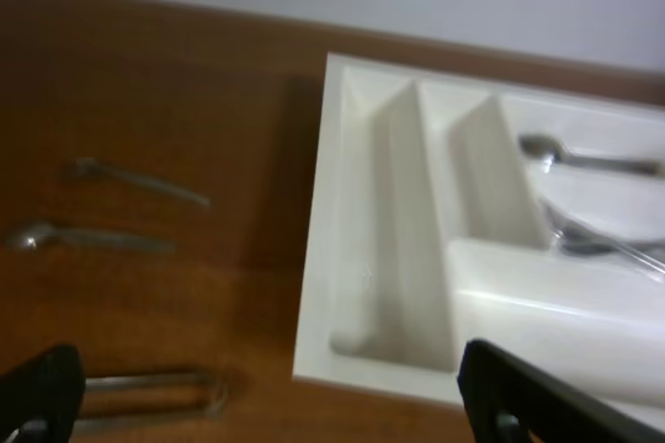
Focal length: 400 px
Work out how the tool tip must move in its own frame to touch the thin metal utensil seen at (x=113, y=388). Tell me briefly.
The move is 96 millimetres to the left, 122 millimetres down and 99 millimetres forward.

